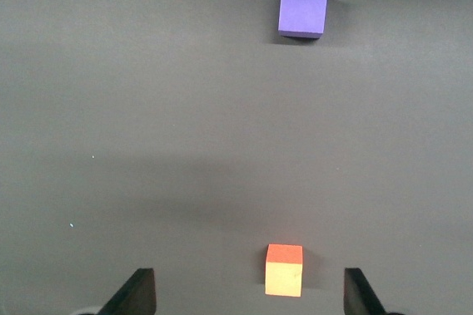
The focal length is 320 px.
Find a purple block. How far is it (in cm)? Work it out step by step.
Location: (304, 2)
Edges: (280, 8), (324, 12)
Span in the image = √((324 - 280)² + (12 - 8)²) = 44 px
Real span ≈ 5.9 cm
Distance from the camera = focal length · real span / span in the image = 320 · 5.9 / 44 = 42.9 cm
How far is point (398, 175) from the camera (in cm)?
52.9
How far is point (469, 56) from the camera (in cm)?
47.4
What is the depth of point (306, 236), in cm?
57.2
